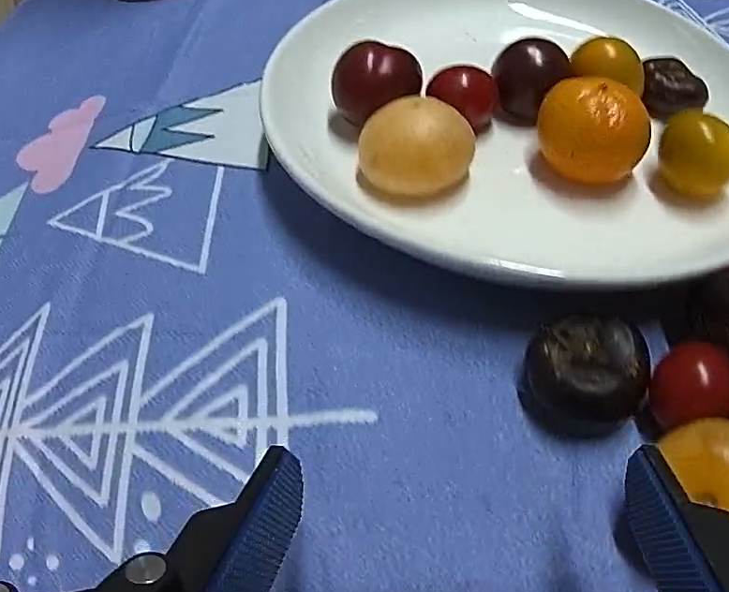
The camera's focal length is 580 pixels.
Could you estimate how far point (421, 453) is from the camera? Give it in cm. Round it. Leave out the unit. 17
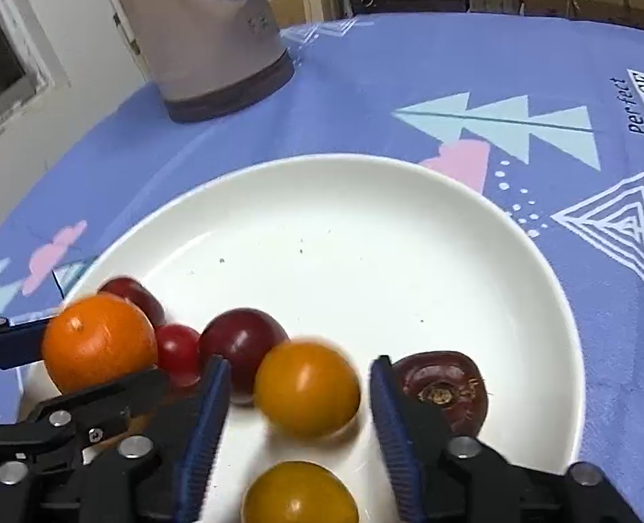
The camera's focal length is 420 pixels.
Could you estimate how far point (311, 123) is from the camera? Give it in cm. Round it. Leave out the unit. 34
